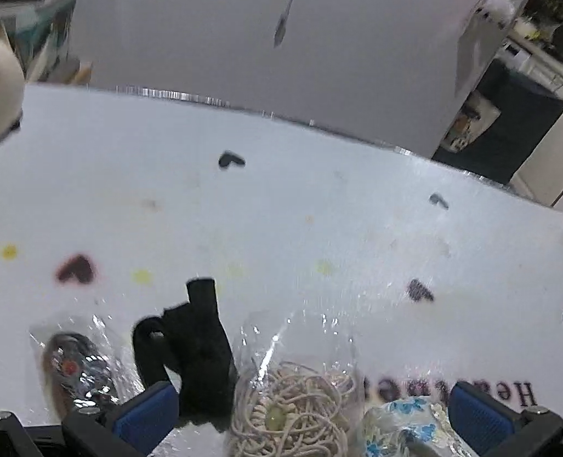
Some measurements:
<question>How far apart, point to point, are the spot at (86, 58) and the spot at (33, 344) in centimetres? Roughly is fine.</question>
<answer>100</answer>
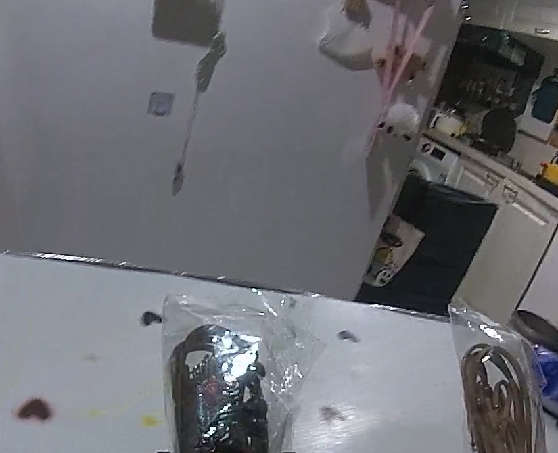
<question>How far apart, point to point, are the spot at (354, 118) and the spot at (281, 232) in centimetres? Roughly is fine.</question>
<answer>36</answer>
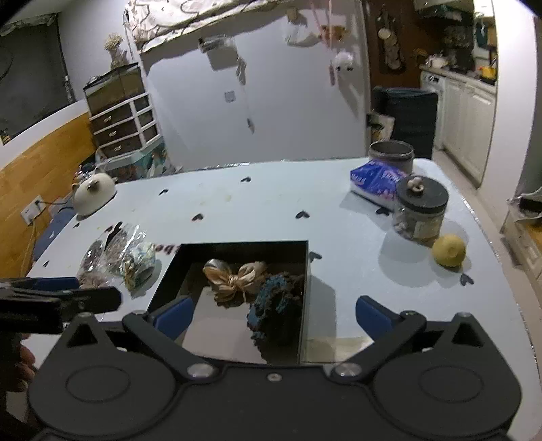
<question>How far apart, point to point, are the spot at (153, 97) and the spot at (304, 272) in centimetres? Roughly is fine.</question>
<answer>137</answer>
